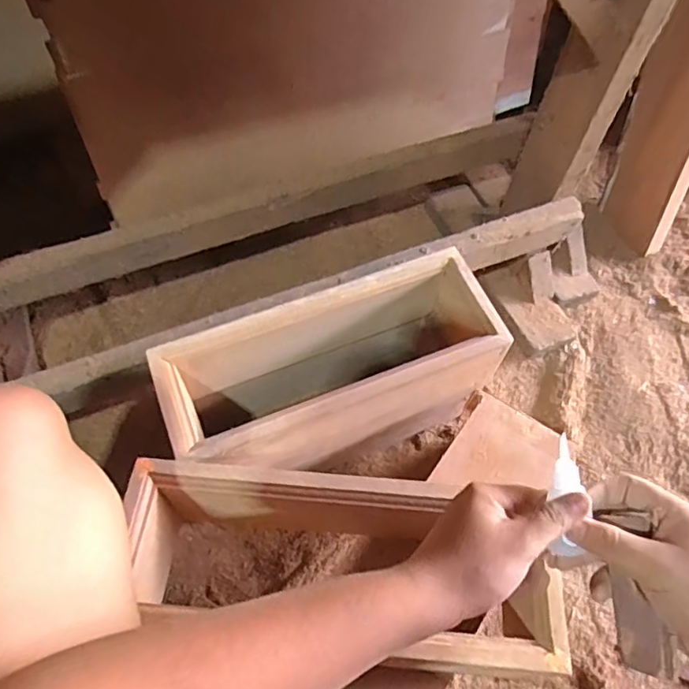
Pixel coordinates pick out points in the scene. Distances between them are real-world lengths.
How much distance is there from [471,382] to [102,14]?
0.627m

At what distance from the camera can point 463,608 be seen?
0.339 metres

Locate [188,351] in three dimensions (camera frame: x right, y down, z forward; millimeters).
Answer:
(-174, 8, 616)

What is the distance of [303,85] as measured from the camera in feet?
2.656

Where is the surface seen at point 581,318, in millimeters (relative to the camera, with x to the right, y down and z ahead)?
(400, -45, 925)

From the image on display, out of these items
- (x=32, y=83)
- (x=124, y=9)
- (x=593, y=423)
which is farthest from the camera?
(x=32, y=83)

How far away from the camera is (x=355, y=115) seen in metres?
0.850

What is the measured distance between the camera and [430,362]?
2.008 feet

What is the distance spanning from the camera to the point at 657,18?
0.551 meters

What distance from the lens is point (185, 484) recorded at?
52.1 centimetres

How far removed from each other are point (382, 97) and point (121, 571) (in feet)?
2.443

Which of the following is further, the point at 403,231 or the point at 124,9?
the point at 403,231

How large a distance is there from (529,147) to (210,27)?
1.510ft

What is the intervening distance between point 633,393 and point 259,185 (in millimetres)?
669

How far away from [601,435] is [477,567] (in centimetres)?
58.3

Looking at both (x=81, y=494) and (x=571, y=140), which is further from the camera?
(x=571, y=140)

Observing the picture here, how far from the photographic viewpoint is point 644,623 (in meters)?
0.366

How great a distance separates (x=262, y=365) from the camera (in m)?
0.709

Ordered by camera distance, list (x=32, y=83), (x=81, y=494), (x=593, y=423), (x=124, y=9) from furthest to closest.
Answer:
(x=32, y=83), (x=593, y=423), (x=124, y=9), (x=81, y=494)

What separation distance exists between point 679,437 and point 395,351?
0.449 m

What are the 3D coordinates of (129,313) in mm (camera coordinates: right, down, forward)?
(-351, -51, 901)

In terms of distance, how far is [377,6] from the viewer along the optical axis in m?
0.782
